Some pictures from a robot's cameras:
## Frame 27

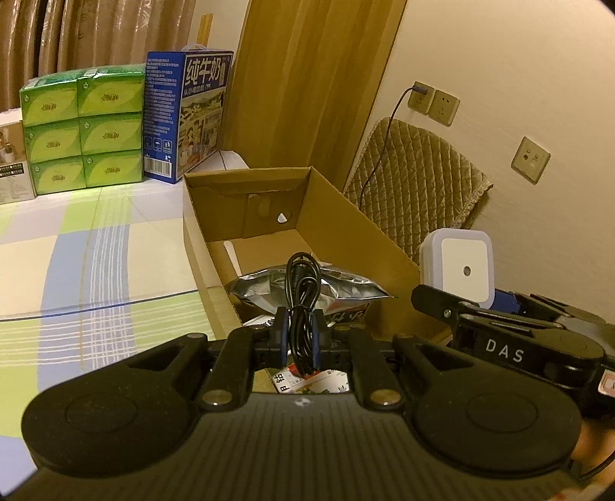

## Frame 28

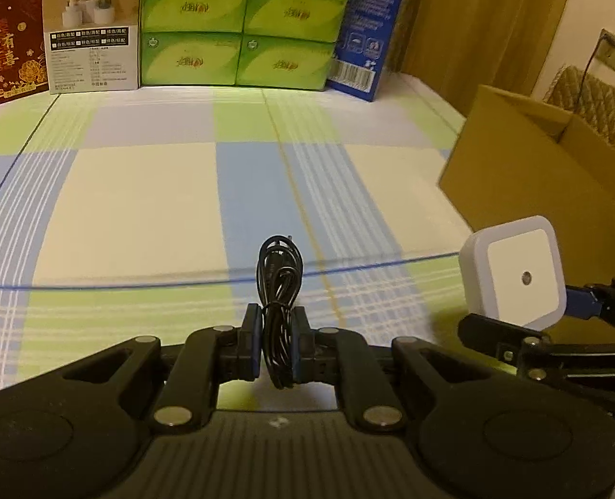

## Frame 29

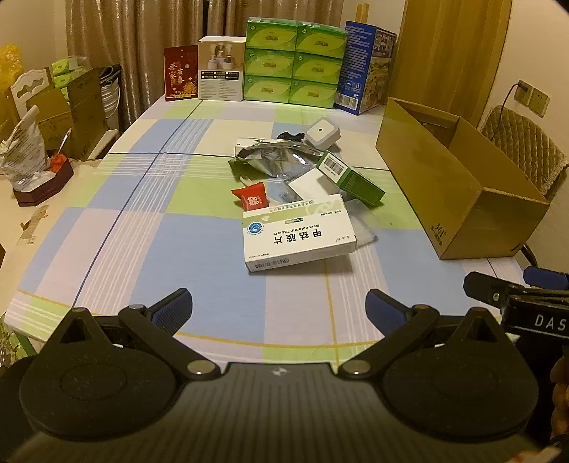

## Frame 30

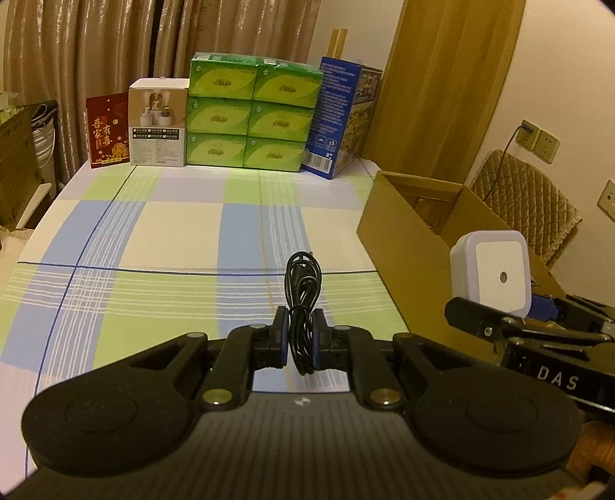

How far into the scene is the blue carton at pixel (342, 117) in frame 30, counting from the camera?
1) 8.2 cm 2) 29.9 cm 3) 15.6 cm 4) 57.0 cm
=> 4
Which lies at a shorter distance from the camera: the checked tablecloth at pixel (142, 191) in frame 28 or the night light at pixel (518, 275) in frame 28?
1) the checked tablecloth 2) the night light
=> 2
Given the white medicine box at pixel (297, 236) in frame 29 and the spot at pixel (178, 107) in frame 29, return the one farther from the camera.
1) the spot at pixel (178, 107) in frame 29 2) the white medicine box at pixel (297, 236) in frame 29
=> 1
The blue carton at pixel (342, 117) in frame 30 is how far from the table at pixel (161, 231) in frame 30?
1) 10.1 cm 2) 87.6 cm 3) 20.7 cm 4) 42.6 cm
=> 4
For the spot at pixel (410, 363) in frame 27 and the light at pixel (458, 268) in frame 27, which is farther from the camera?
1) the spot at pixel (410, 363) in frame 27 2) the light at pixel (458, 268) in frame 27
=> 2
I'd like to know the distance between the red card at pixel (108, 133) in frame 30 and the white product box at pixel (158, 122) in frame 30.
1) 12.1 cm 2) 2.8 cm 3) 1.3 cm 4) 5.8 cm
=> 1
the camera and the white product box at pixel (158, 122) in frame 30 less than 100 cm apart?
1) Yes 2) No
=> 1
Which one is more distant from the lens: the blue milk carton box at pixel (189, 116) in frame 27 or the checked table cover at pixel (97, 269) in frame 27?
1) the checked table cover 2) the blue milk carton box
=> 2
